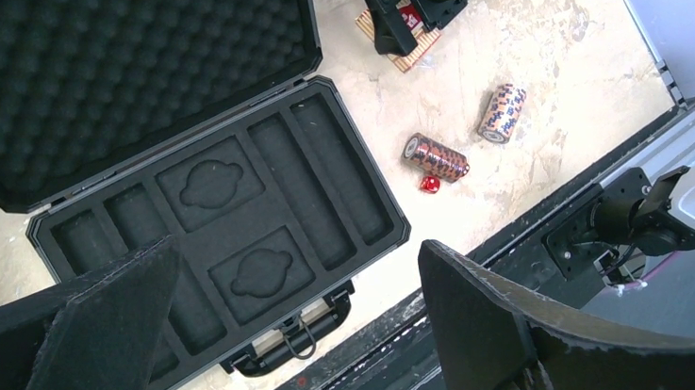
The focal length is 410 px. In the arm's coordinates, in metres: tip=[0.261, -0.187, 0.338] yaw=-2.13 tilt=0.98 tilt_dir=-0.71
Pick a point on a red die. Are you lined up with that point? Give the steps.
Red die: at (429, 186)
Going straight down, the gripper lands at: (253, 233)
Error right in the picture ≈ 0.219 m
Error up in the picture ≈ 0.058 m
Picture right, in the arm's axes = (cos(yaw), sin(yaw)) = (cos(-2.13), sin(-2.13)) = (-0.531, -0.848)
Picture up, in the arm's axes = (-sin(yaw), cos(yaw)) = (0.848, -0.531)
Move = error right * picture right + error up * picture up = 0.219 * (-0.531, -0.848) + 0.058 * (0.848, -0.531) = (-0.067, -0.217) m
New position = tip + move = (0.261, -0.187) + (-0.067, -0.217) = (0.194, -0.404) m
Distance to move = sqrt((-0.067)^2 + (-0.217)^2) = 0.227 m
Lined up (within 0.02 m)? 0.227 >= 0.02, so no
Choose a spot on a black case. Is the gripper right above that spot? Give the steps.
Black case: at (121, 107)
Going straight down, the gripper lands at: (253, 233)
Error right in the picture ≈ -0.127 m
Error up in the picture ≈ 0.115 m
Picture right, in the arm's axes = (cos(yaw), sin(yaw)) = (cos(-2.13), sin(-2.13)) = (-0.531, -0.848)
Picture up, in the arm's axes = (-sin(yaw), cos(yaw)) = (0.848, -0.531)
Move = error right * picture right + error up * picture up = -0.127 * (-0.531, -0.848) + 0.115 * (0.848, -0.531) = (0.165, 0.047) m
New position = tip + move = (0.261, -0.187) + (0.165, 0.047) = (0.426, -0.140) m
Distance to move = sqrt(0.165^2 + 0.047^2) = 0.172 m
Lined up (within 0.02 m)? 0.172 >= 0.02, so no
